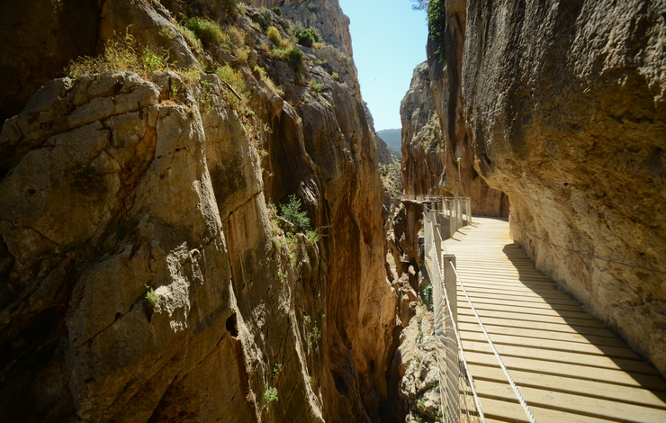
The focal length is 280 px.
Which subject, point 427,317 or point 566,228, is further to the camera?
point 427,317

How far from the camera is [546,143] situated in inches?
175

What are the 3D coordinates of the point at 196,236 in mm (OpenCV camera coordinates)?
(-2156, 391, 4477)

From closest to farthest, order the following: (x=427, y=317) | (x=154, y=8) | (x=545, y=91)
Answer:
(x=545, y=91)
(x=154, y=8)
(x=427, y=317)

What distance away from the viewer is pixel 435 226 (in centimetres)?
750

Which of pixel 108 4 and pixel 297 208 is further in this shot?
pixel 297 208

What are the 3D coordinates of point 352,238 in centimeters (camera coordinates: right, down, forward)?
(114, 162, 1675)

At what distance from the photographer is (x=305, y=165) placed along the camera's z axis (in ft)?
41.0

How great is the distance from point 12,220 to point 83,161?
1.07 meters

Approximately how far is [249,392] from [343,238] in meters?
11.0

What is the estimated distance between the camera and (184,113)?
4.52 metres

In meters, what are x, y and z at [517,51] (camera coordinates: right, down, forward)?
(3.13, -2.70, 4.79)

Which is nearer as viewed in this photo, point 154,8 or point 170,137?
point 170,137

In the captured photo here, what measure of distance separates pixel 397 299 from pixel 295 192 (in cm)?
1983

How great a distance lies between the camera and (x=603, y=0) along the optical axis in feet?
9.86

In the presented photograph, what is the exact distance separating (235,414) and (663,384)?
19.7 feet

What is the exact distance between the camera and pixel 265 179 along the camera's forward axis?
9.69 meters

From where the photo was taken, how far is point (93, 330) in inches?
135

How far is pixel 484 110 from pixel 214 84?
5861 millimetres

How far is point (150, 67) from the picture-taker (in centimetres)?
492

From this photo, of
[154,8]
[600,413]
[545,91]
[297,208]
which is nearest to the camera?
[600,413]

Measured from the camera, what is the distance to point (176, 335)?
13.0 feet

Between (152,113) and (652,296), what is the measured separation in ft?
23.4
